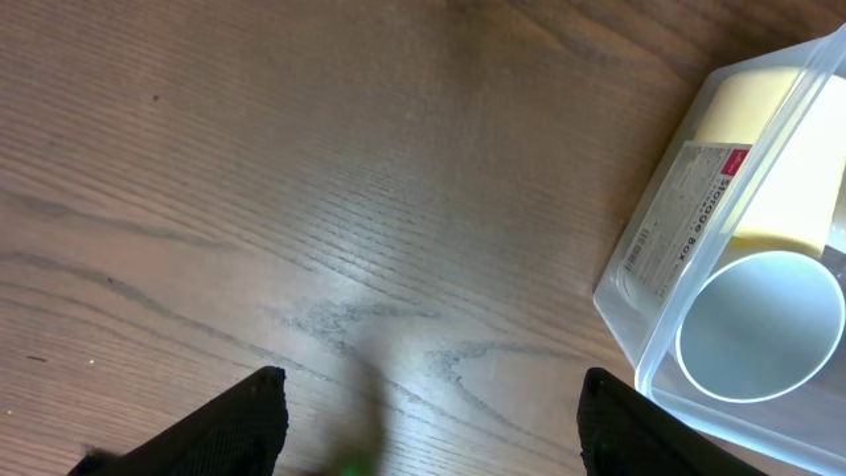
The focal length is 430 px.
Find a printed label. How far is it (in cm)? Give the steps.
Pixel: (706, 165)
Edge pixels: (641, 283), (718, 144)
Span in the image = sqrt((718 - 641)**2 + (283 - 144)**2) = 159 px
Real span ~ 7.7 cm
Distance from the camera = focal length * real span / span in the image = 430 * 7.7 / 159 = 20.8 cm
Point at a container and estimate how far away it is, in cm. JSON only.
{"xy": [662, 298], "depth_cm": 19.9}
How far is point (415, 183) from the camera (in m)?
0.269
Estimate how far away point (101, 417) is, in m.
0.321
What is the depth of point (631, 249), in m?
0.254
